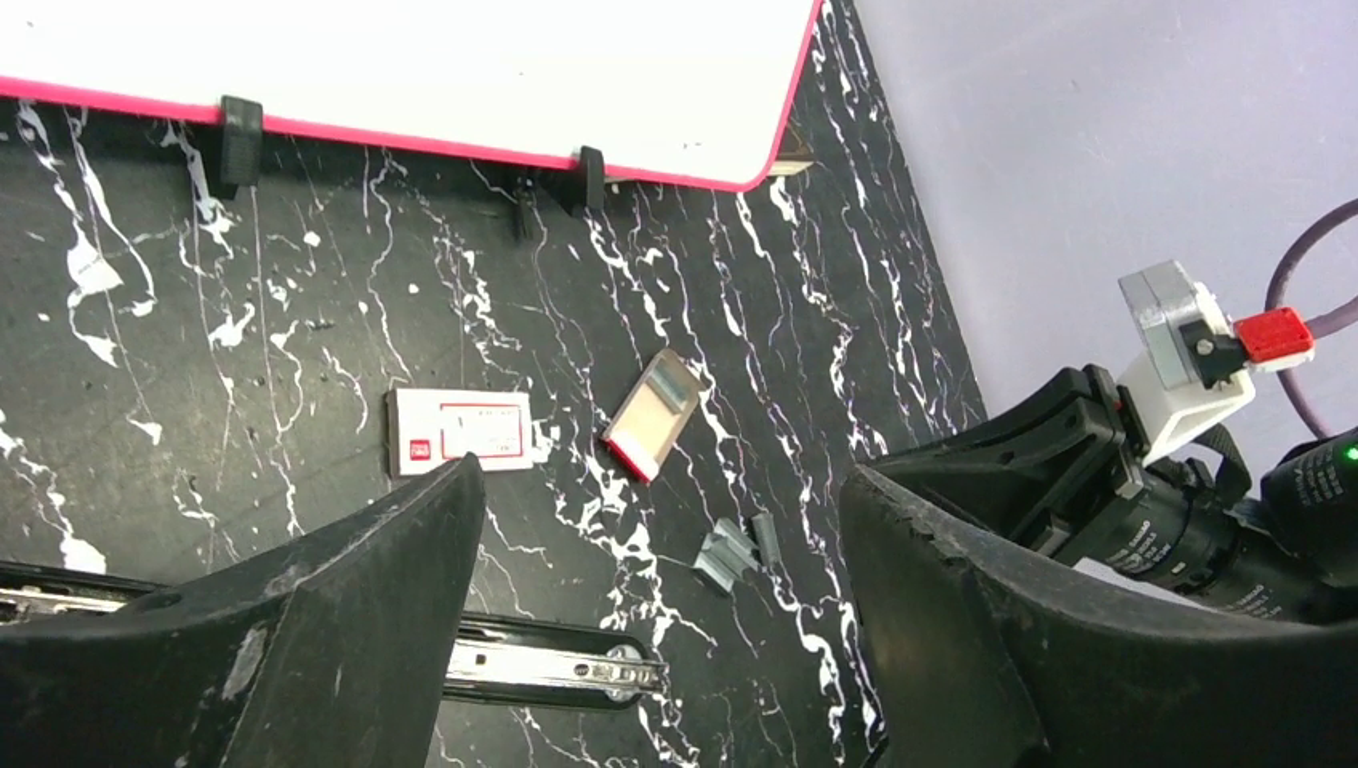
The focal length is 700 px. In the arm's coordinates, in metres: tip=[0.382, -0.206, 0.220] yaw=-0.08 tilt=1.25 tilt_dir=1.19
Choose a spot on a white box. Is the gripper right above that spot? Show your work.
White box: at (450, 423)
Where the gripper would land: (337, 518)
Gap right in the image ≈ 0.041 m
Gap up in the image ≈ 0.045 m
Image right, in the arm's axes = (cos(yaw), sin(yaw)) = (cos(-0.08), sin(-0.08)) = (0.997, -0.080)
Image up, in the arm's axes = (-sin(yaw), cos(yaw)) = (0.080, 0.997)
Move = gap right × image right + gap up × image up = 0.041 × (0.997, -0.080) + 0.045 × (0.080, 0.997) = (0.044, 0.042) m
Goal = tip + move = (0.382, -0.206) + (0.044, 0.042) = (0.426, -0.164) m
Distance to move = √(0.044² + 0.042²) = 0.061 m
Lined up (within 0.02 m)? 0.061 ≥ 0.02, so no
